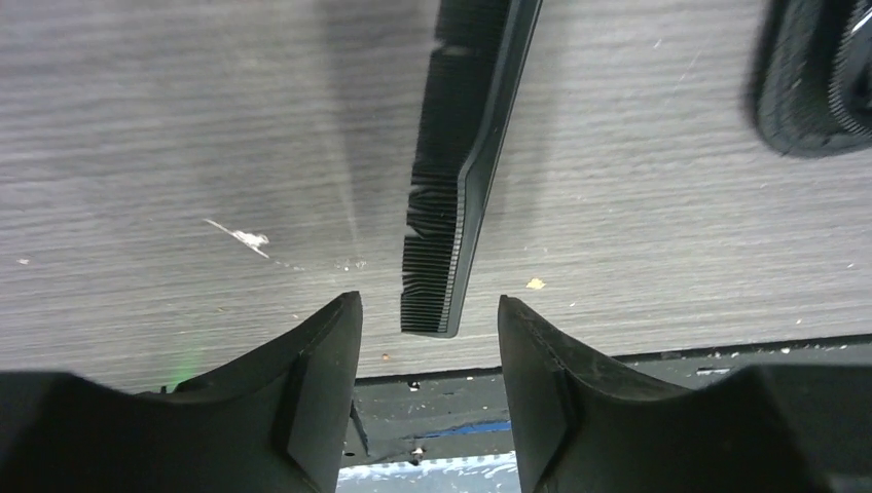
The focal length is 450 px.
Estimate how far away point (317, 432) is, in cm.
9.5
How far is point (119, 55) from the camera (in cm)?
10.5
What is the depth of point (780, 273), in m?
0.185
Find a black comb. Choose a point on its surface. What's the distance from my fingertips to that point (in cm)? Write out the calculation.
Where the fingertips would meet: at (426, 302), depth ≈ 14.9 cm
Black comb: at (482, 26), depth ≈ 10.5 cm
Ahead = object depth - fingertip depth = 10.5 - 14.9 = -4.4 cm
Right of the fingertips ≈ 1.4 cm
Down from the fingertips ≈ -7.1 cm
Total distance = √(ahead² + right² + down²) = √((-4.4)² + 1.4² + (-7.1)²) = 8.5 cm
